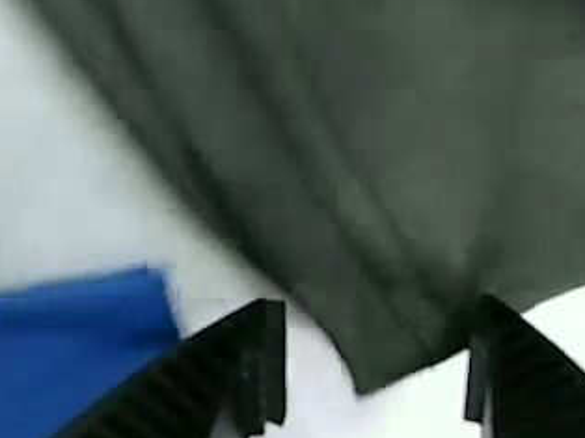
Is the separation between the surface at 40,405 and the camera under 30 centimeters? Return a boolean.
True
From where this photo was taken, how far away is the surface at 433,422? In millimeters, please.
Somewhere near 156 millimeters.
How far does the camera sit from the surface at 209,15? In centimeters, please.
11.5 centimeters from the camera.
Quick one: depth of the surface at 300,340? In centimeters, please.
Around 14.4 centimeters.
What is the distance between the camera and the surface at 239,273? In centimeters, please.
The surface at 239,273 sits about 13.6 centimeters away.
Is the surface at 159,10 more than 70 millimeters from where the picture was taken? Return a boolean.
True
